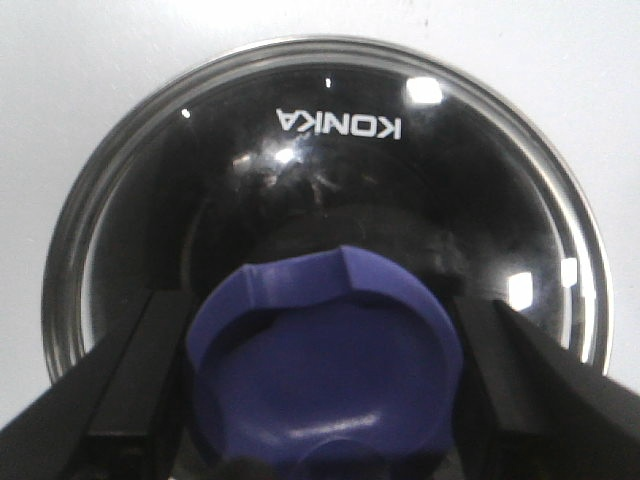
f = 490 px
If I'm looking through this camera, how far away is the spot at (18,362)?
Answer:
10.4 in.
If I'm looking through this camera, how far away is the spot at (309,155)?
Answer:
7.9 in.
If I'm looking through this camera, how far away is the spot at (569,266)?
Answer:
7.8 in.
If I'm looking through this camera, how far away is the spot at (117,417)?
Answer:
2.9 in.
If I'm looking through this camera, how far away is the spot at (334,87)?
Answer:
7.8 in.
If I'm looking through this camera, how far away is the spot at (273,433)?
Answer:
3.8 in.
